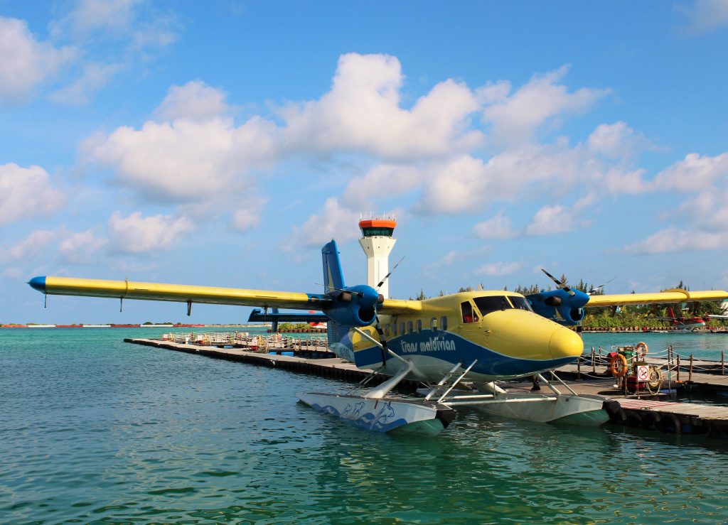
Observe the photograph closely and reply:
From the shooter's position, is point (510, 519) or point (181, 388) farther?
point (181, 388)

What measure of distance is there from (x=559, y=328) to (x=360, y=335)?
8.71m

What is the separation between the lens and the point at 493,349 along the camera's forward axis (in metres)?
14.7

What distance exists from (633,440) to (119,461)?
13.3 meters

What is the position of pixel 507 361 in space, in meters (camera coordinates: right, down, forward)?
(3.60, 2.47, 14.38)

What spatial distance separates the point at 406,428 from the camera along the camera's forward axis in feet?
49.5

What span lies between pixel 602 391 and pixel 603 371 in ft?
20.9

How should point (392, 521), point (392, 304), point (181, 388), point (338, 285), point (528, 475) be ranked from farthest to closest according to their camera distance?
point (181, 388)
point (338, 285)
point (392, 304)
point (528, 475)
point (392, 521)

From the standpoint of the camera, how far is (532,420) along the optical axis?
58.5 ft

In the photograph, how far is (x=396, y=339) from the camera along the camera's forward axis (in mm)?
18828

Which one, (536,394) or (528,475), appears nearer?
(528,475)

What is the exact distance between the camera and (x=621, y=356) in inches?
824

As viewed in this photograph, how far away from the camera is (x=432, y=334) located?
17.0m

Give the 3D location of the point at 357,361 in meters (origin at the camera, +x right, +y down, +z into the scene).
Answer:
(-0.22, 3.63, 21.12)

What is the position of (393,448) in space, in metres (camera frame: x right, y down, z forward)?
(0.75, 4.70, 14.54)

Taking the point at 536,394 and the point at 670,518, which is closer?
the point at 670,518

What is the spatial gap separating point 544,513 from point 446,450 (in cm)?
499

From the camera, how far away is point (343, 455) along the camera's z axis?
1393 cm

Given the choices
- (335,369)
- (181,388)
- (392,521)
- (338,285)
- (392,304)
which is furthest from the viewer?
(335,369)

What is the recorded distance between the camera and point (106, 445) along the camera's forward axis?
1539 cm

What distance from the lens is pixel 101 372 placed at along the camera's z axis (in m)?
39.0

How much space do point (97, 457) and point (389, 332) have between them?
9367mm

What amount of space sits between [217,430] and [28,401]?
12584 millimetres
